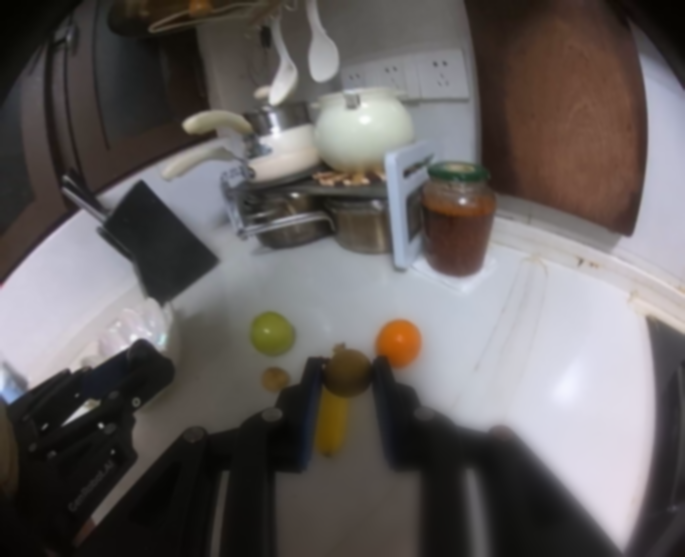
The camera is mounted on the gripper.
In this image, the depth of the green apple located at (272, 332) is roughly 0.269 meters.
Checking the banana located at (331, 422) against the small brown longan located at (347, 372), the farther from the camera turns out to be the banana.
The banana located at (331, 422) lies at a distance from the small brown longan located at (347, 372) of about 0.113 meters.
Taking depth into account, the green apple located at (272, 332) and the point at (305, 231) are 0.256 meters apart.
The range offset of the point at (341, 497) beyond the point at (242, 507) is 0.118 meters.
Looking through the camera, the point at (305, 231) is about 0.471 meters away.
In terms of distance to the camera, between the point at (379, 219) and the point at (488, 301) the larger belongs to the point at (379, 219).
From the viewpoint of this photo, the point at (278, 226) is 0.427 meters away.
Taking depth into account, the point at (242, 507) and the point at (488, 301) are 0.331 meters apart.
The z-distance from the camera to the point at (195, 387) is 0.264 meters.
